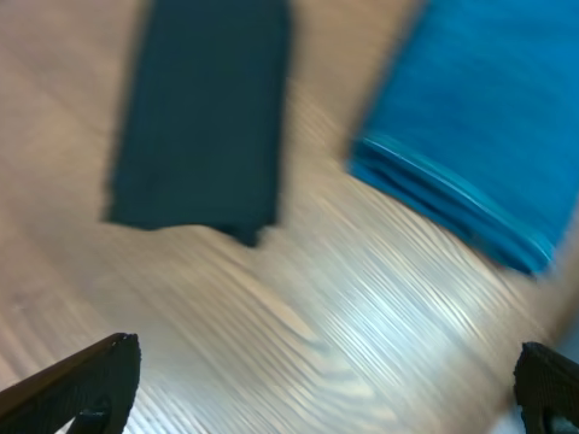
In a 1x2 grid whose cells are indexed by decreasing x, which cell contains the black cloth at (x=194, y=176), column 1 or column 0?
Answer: Column 1.
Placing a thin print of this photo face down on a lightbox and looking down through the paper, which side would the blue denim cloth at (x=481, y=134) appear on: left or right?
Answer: Left.
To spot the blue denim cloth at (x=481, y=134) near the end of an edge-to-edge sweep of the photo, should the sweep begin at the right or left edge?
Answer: Left.
